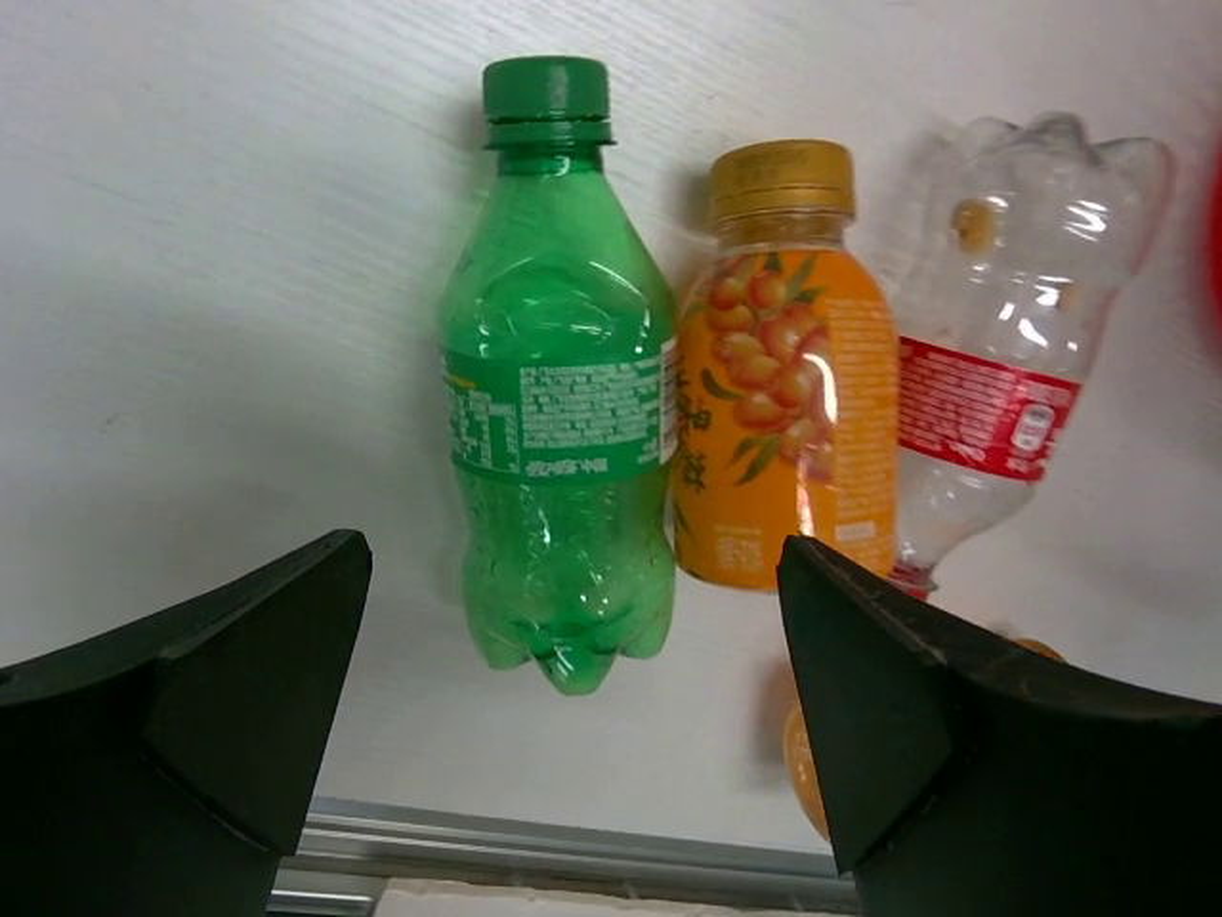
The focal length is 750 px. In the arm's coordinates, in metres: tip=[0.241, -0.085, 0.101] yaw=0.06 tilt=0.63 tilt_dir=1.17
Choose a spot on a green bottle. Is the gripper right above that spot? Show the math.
Green bottle: at (558, 306)
Spot straight below the gripper: (533, 493)
Error right in the image ~ 0.008 m
Error up in the image ~ 0.044 m
Image right, in the arm's axes = (cos(yaw), sin(yaw)) = (cos(0.06), sin(0.06)) = (0.998, 0.060)
Image up, in the arm's axes = (-sin(yaw), cos(yaw)) = (-0.060, 0.998)
Move = error right * image right + error up * image up = 0.008 * (0.998, 0.060) + 0.044 * (-0.060, 0.998) = (0.005, 0.044) m
Target = tip + move = (0.241, -0.085) + (0.005, 0.044) = (0.246, -0.041) m
Distance to move = sqrt(0.005**2 + 0.044**2) = 0.044 m
Lined up (within 0.02 m)? 0.044 >= 0.02, so no
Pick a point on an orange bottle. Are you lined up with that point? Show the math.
Orange bottle: at (787, 329)
Spot straight below the gripper: (533, 493)
Error right in the image ~ 0.064 m
Error up in the image ~ 0.037 m
Image right, in the arm's axes = (cos(yaw), sin(yaw)) = (cos(0.06), sin(0.06)) = (0.998, 0.060)
Image up, in the arm's axes = (-sin(yaw), cos(yaw)) = (-0.060, 0.998)
Move = error right * image right + error up * image up = 0.064 * (0.998, 0.060) + 0.037 * (-0.060, 0.998) = (0.062, 0.041) m
Target = tip + move = (0.241, -0.085) + (0.062, 0.041) = (0.303, -0.044) m
Distance to move = sqrt(0.062**2 + 0.041**2) = 0.074 m
Lined up (within 0.02 m)? 0.074 >= 0.02, so no
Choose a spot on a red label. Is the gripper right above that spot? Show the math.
Red label: at (974, 411)
Spot straight below the gripper: (533, 493)
Error right in the image ~ 0.126 m
Error up in the image ~ 0.011 m
Image right, in the arm's axes = (cos(yaw), sin(yaw)) = (cos(0.06), sin(0.06)) = (0.998, 0.060)
Image up, in the arm's axes = (-sin(yaw), cos(yaw)) = (-0.060, 0.998)
Move = error right * image right + error up * image up = 0.126 * (0.998, 0.060) + 0.011 * (-0.060, 0.998) = (0.125, 0.019) m
Target = tip + move = (0.241, -0.085) + (0.125, 0.019) = (0.366, -0.066) m
Distance to move = sqrt(0.125**2 + 0.019**2) = 0.126 m
Lined up (within 0.02 m)? 0.126 >= 0.02, so no
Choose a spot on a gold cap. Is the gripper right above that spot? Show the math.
Gold cap: at (783, 172)
Spot straight below the gripper: (533, 493)
Error right in the image ~ 0.070 m
Error up in the image ~ 0.073 m
Image right, in the arm's axes = (cos(yaw), sin(yaw)) = (cos(0.06), sin(0.06)) = (0.998, 0.060)
Image up, in the arm's axes = (-sin(yaw), cos(yaw)) = (-0.060, 0.998)
Move = error right * image right + error up * image up = 0.070 * (0.998, 0.060) + 0.073 * (-0.060, 0.998) = (0.065, 0.077) m
Target = tip + move = (0.241, -0.085) + (0.065, 0.077) = (0.306, -0.008) m
Distance to move = sqrt(0.065**2 + 0.077**2) = 0.101 m
Lined up (within 0.02 m)? 0.101 >= 0.02, so no
